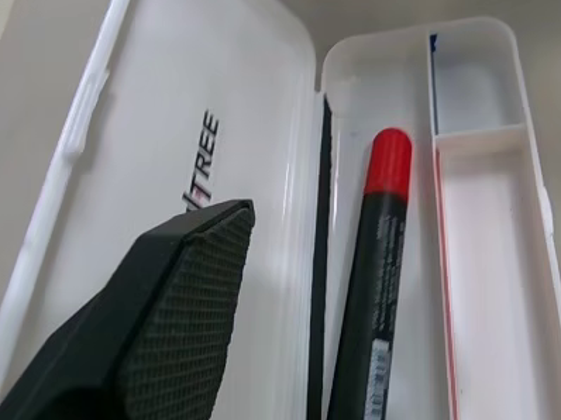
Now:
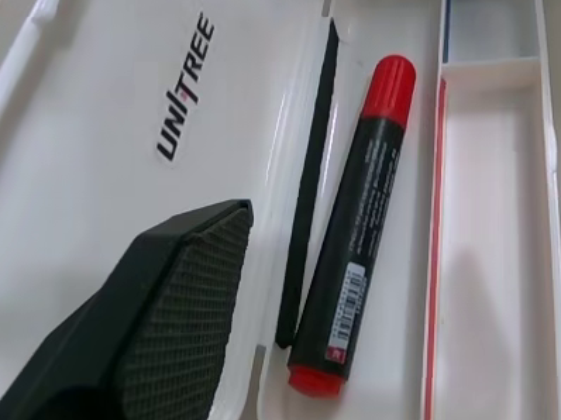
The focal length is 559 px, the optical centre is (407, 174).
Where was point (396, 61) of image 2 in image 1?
[394, 134]
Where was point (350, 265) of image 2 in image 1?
[375, 343]
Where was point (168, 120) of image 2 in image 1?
hidden
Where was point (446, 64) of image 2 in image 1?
[438, 134]
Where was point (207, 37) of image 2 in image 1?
[213, 132]
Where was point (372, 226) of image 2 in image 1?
[391, 301]
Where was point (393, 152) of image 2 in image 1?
[401, 226]
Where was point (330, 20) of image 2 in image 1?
[323, 95]
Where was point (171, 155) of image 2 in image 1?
hidden
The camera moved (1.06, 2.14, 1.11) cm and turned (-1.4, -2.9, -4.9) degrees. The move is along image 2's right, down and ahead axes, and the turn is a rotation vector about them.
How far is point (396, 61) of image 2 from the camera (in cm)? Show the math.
In image 1: (394, 134)
Lens distortion: small
Without the rotation = (394, 134) rotated by (1.4, 2.9, 4.9) degrees = (426, 120)
Shift in y = 120 - 61 = 59 px
Pixels from centre = 120 - 174 = -54 px
Depth = (focal length × move down - pixels from centre × move ahead) / shift = (559 × 2.14 - (-54) × 1.11) / 59 = (1196.26 - (-59.94)) / 59 = 1256.2 / 59 = 21.3 cm
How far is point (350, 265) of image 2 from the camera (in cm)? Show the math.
In image 1: (375, 343)
Lens distortion: small
Without the rotation = (375, 343) rotated by (1.4, 2.9, 4.9) degrees = (390, 326)
Shift in y = 326 - 265 = 61 px
Pixels from centre = 326 - 174 = 152 px
Depth = (focal length × move down - pixels from centre × move ahead) / shift = (559 × 2.14 - 152 × 1.11) / 61 = (1196.26 - 168.72) / 61 = 1027.54 / 61 = 16.8 cm
